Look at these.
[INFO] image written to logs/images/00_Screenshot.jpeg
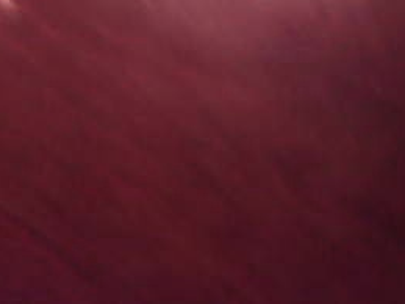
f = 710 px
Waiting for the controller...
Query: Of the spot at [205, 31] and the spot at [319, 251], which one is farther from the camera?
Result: the spot at [205, 31]
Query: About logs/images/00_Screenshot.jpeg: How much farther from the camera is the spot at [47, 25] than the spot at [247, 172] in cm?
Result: 3.4 cm
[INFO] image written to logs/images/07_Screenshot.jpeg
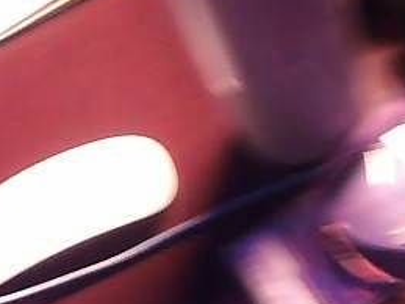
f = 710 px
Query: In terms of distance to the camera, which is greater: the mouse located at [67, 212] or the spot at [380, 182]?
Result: the mouse located at [67, 212]
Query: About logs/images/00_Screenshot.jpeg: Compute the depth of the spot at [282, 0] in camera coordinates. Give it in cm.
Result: 17.5 cm
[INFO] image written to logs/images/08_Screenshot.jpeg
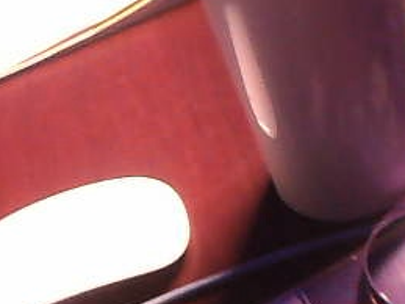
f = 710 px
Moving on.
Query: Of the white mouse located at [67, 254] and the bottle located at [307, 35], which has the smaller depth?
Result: the bottle
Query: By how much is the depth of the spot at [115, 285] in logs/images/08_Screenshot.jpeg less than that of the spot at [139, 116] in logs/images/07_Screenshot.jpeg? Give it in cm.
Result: 10.6 cm
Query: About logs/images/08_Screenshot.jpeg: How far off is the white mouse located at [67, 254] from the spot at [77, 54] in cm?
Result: 17.3 cm
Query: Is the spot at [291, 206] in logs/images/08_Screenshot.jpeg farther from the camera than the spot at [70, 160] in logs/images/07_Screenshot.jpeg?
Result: no
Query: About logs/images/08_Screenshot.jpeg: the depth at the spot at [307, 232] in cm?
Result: 28.1 cm
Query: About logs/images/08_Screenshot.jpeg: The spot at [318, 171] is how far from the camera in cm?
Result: 26.2 cm
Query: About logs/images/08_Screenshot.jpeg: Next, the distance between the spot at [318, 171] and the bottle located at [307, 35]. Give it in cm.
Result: 6.1 cm
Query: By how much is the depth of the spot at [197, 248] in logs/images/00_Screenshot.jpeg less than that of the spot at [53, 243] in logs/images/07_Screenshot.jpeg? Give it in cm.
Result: 17.2 cm
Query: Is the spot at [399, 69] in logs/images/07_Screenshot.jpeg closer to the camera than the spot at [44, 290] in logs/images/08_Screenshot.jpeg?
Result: no
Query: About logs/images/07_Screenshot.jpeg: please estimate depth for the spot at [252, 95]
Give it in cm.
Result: 29.8 cm
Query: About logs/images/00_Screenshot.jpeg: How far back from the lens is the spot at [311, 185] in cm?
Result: 15.8 cm
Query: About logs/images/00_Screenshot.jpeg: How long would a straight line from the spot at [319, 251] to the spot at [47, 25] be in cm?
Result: 9.8 cm
